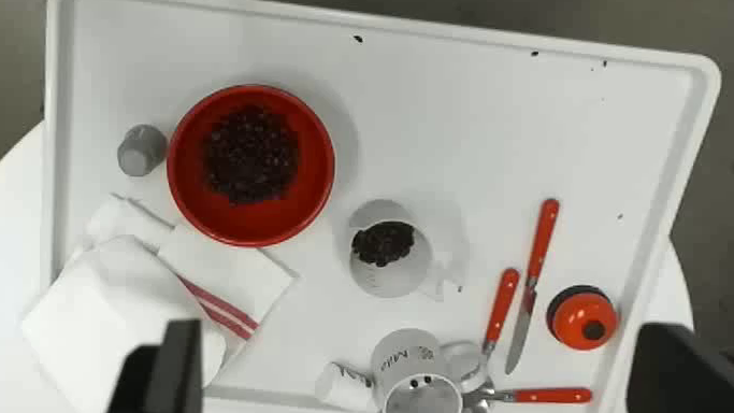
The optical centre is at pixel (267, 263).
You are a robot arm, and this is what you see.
Q1. Using the camera axes x right, y down, z forward, what are the x, y, z coordinates of the grey mug in cm?
A1. (15.4, 10.7, 86.7)

Q2. What is the camera-relative position of the white cup, in cm, with the axes x right, y down, z forward?
A2. (9.3, 14.6, 89.8)

Q3. What are the coordinates, in cm, of the orange timer in a camera-centered frame with axes x right, y down, z forward?
A3. (33.0, 6.0, 80.8)

